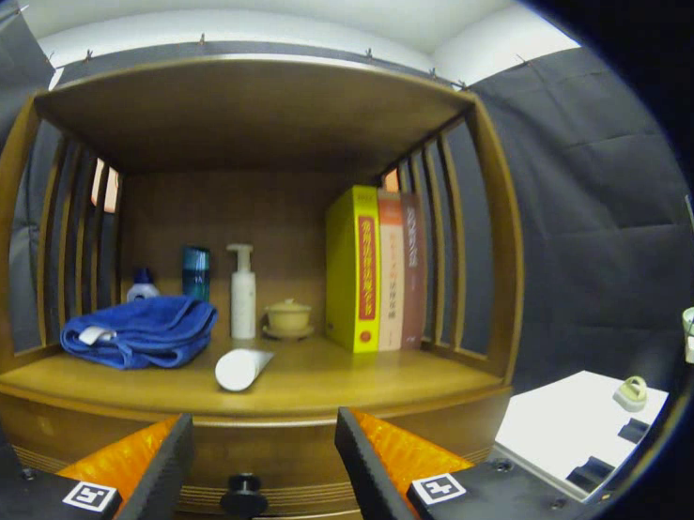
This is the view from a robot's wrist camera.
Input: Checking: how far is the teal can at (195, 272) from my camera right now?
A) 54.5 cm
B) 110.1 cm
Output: A)
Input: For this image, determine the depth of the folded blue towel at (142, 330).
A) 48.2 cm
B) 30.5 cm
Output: B)
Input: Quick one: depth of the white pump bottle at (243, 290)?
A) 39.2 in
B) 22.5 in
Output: B)
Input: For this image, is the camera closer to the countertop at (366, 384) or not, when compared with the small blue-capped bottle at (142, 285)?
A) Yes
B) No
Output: A)
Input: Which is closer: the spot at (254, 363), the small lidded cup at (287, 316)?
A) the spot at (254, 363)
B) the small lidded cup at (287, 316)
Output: A)
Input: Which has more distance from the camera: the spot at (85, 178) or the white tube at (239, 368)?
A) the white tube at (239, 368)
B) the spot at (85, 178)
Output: B)
